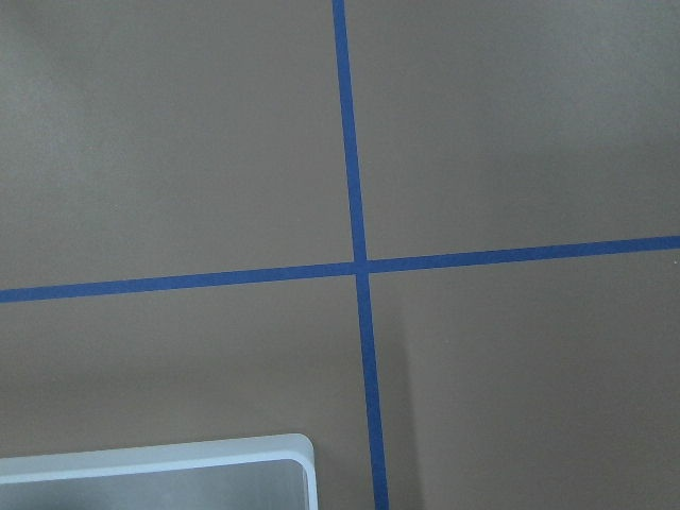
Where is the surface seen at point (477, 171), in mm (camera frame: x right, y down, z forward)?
(107, -68, 387)

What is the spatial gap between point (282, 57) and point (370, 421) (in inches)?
11.58

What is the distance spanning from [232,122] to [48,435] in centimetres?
27.3

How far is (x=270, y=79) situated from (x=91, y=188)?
0.166 metres

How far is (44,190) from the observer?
1.279ft

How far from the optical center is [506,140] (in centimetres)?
39.0

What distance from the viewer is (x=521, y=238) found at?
0.379 metres

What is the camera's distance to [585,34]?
403 millimetres

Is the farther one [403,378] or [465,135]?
[465,135]

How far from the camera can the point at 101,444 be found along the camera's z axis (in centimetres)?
36.1

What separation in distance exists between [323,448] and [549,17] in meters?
0.386

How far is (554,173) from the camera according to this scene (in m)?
0.386

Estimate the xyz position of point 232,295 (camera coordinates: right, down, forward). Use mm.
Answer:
(-82, 29, 375)

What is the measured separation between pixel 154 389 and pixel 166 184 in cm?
15.7

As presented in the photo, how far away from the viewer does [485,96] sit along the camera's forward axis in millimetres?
396

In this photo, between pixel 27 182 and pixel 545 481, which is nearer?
pixel 545 481

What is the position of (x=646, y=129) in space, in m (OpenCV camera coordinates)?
(0.242, -0.102, 0.390)

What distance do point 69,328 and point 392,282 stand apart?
0.810 ft

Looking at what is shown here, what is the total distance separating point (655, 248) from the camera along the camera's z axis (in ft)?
1.234

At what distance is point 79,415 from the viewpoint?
36.4cm
